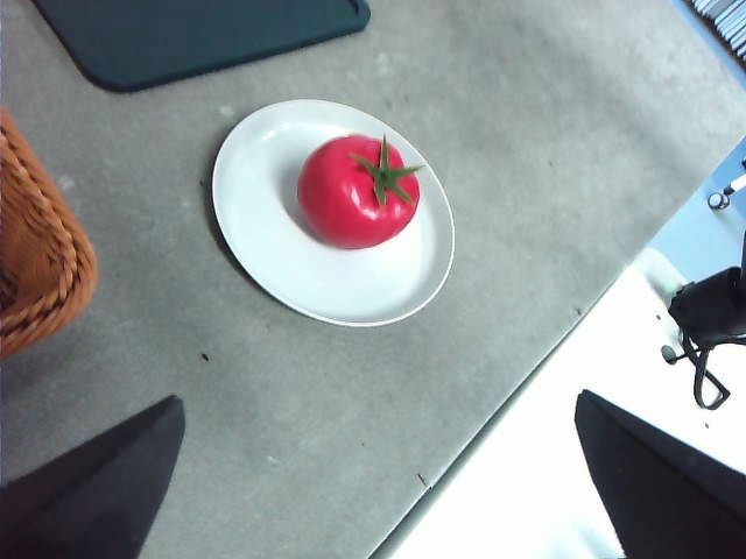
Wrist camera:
Getting the fingertips onto the glossy red tomato at pixel (352, 192) requires moving 2.0 cm left, 0.5 cm up and 23.3 cm forward.
To reach the brown wicker basket at pixel (35, 249), the hand has to go left.
The axial distance from the jaws to the brown wicker basket at pixel (35, 249) is 14.3 cm.
With respect to the fingers, the white round plate at pixel (269, 245) is located on the left.
Lining my fingers up with the dark flat tray at pixel (188, 35) takes a sideways move of 14.7 cm left.
